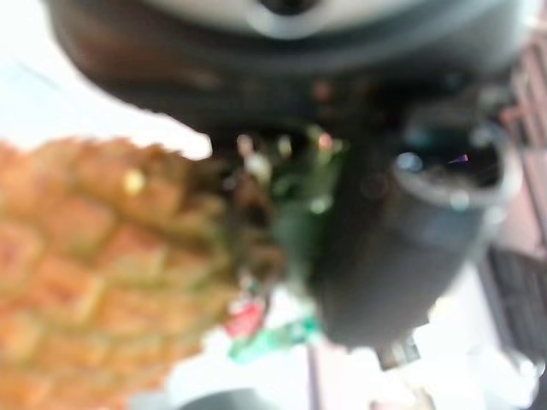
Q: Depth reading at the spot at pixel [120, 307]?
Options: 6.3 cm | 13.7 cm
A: 6.3 cm
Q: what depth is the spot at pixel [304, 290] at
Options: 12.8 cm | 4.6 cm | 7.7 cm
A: 7.7 cm
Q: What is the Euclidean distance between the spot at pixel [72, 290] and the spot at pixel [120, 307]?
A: 1.1 cm
